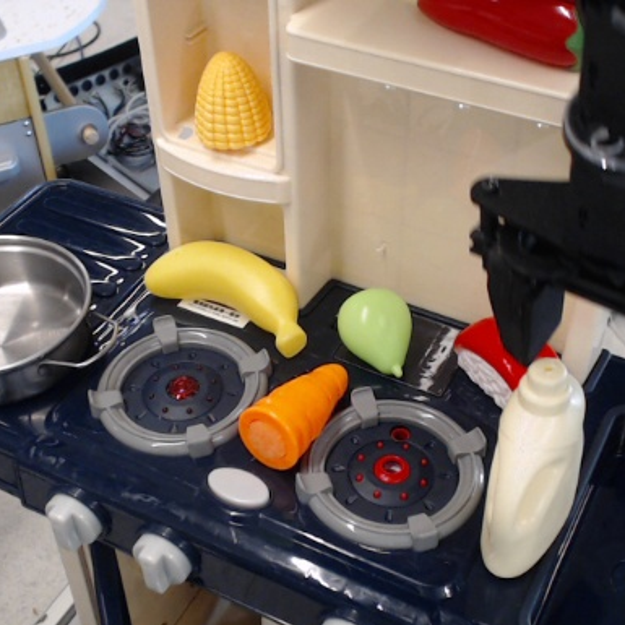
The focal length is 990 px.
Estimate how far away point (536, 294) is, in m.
0.332
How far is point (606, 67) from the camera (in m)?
0.247
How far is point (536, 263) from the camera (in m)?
0.320
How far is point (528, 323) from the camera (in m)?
0.338
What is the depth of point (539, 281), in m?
0.322
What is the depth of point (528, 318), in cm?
33.6
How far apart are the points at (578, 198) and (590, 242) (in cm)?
1.6
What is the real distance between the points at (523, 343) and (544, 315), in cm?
1.5
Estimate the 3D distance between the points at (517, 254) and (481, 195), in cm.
2.2
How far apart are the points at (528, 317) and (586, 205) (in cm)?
6.1
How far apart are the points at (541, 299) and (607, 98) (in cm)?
9.6
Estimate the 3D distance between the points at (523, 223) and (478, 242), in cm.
2.8
